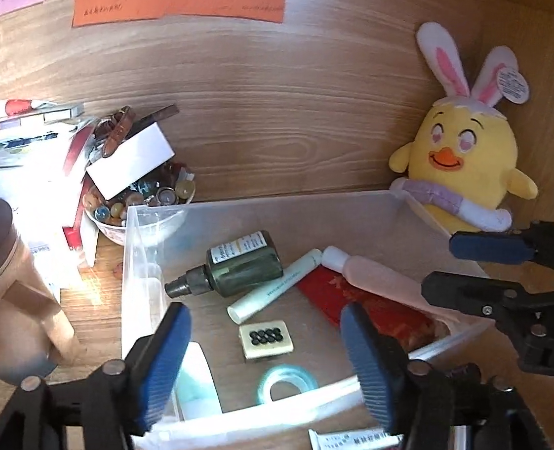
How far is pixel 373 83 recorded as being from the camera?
1.108ft

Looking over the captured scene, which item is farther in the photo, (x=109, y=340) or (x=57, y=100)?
(x=57, y=100)

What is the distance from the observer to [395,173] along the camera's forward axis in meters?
0.441

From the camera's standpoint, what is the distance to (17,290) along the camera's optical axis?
118 mm

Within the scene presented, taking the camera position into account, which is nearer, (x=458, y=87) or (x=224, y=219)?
(x=224, y=219)

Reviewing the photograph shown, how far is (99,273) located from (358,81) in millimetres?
353

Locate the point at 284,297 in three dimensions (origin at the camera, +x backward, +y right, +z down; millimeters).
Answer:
(-256, 6, 62)

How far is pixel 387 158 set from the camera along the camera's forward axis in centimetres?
42.1

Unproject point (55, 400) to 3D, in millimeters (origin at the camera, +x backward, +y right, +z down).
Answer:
(-58, -62, 49)

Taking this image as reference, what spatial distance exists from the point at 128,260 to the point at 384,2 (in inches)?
14.65

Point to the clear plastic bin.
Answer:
(247, 207)

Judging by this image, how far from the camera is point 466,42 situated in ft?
1.068

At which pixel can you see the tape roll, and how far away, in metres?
[286, 376], 0.181 metres

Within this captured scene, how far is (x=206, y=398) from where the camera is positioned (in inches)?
6.50

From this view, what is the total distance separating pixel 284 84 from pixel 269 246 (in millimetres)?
189

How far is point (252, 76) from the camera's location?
0.290m

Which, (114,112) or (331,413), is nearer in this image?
(331,413)

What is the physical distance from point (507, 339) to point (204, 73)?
0.418 meters

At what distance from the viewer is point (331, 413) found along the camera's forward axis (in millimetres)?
174
